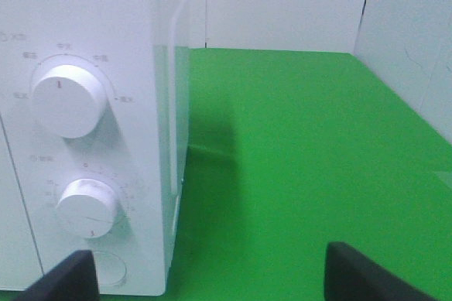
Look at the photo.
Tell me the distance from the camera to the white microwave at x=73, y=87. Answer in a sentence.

It's roughly 204 mm from the lens.

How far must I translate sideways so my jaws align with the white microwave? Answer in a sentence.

It's 67 mm left.

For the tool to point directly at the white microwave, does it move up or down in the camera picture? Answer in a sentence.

Go up to aim at the white microwave.

